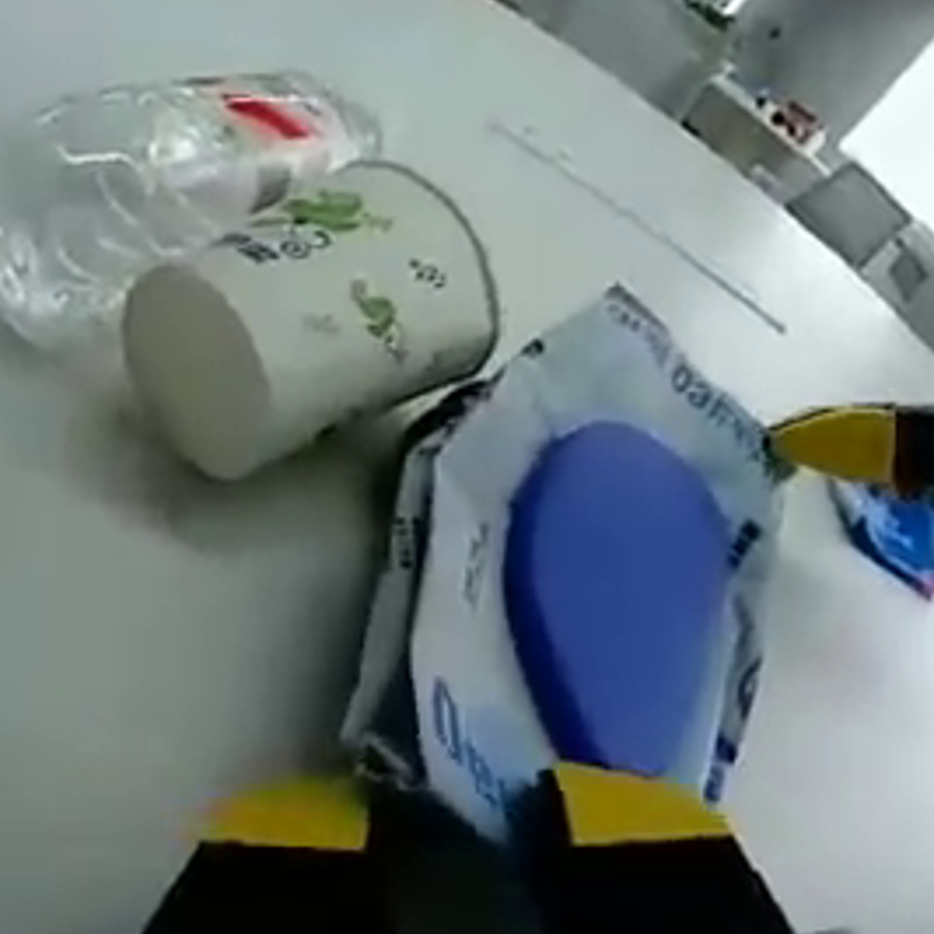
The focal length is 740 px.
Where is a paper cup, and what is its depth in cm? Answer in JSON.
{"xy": [344, 306], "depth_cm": 16.2}
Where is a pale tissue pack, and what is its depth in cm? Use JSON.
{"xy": [453, 508], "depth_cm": 15.2}
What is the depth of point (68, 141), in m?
0.157
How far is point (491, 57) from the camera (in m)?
0.637
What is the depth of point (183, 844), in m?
0.118
